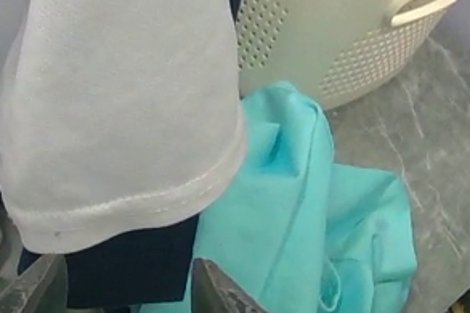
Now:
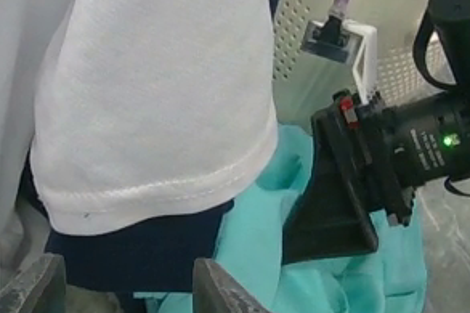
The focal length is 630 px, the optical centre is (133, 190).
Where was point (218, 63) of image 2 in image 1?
[180, 73]
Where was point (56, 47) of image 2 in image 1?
[13, 61]
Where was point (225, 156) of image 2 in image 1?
[193, 167]
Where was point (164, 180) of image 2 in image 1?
[131, 195]
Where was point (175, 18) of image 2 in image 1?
[131, 30]
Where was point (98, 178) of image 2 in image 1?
[63, 196]
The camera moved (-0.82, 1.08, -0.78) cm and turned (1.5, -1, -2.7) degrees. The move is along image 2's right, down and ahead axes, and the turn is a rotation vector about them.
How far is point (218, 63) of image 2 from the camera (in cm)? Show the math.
In image 1: (180, 73)
Lens distortion: small
With the camera's turn undone = (180, 73) rotated by (-1.5, 1, 2.7) degrees = (196, 92)
Parallax in y = 92 - 63 = 29 px
Pixels from centre = 92 - 190 = -98 px
Depth = (focal length * move down - pixels from centre * move ahead) / parallax = (630 * 1.08 - (-98) * (-0.78)) / 29 = (680.4 - 76.44) / 29 = 603.96 / 29 = 20.8 cm
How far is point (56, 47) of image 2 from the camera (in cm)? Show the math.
In image 1: (13, 61)
Lens distortion: small
With the camera's turn undone = (13, 61) rotated by (-1.5, 1, 2.7) degrees = (31, 73)
Parallax in y = 73 - 47 = 26 px
Pixels from centre = 73 - 190 = -117 px
Depth = (focal length * move down - pixels from centre * move ahead) / parallax = (630 * 1.08 - (-117) * (-0.78)) / 26 = (680.4 - 91.26) / 26 = 589.14 / 26 = 22.7 cm
